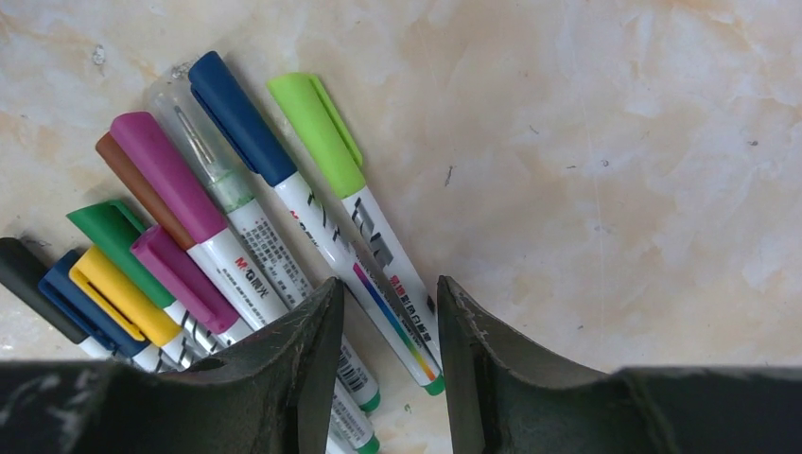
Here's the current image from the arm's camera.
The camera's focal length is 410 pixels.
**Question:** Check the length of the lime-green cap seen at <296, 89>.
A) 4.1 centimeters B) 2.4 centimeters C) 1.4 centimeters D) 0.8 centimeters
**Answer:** A

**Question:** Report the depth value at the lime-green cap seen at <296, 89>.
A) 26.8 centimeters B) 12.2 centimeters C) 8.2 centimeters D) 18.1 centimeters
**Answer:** B

